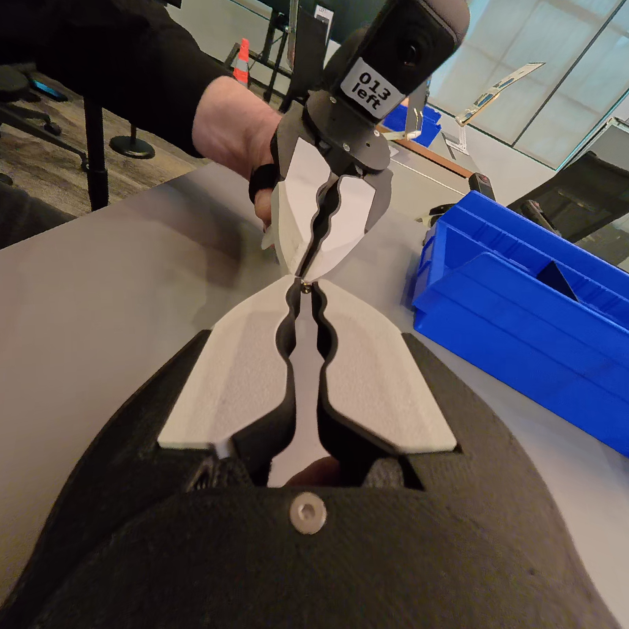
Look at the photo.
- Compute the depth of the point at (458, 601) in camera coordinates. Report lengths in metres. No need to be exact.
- It's 0.04 metres away.
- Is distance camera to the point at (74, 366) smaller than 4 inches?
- no
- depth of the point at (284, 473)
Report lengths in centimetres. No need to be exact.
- The camera is 17 centimetres from the point at (284, 473).
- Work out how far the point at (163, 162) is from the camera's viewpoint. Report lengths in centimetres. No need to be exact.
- Around 185 centimetres.
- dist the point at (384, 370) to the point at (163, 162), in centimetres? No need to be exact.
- 224 centimetres or so.
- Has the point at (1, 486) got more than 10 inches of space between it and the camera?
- no
